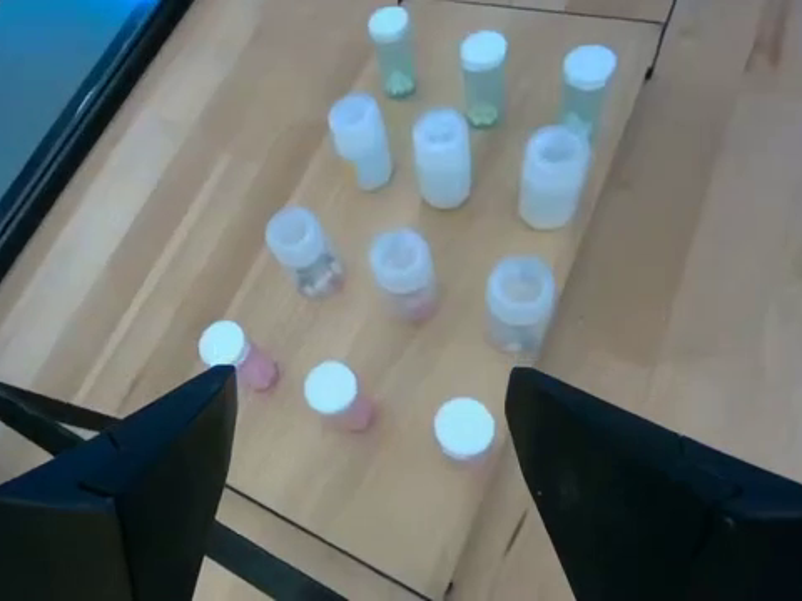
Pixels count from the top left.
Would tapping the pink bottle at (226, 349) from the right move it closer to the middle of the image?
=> no
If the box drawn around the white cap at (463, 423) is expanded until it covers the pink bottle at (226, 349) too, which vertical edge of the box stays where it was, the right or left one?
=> right
